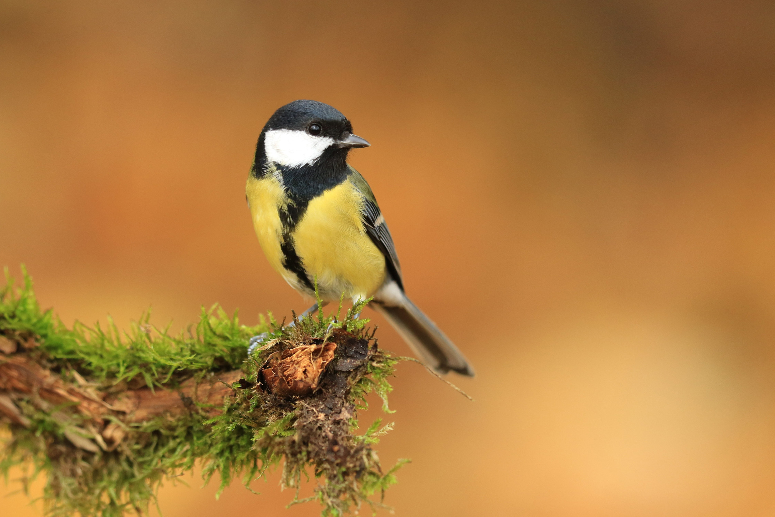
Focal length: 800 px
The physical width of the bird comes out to 0.043 meters.
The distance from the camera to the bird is 0.275 meters.
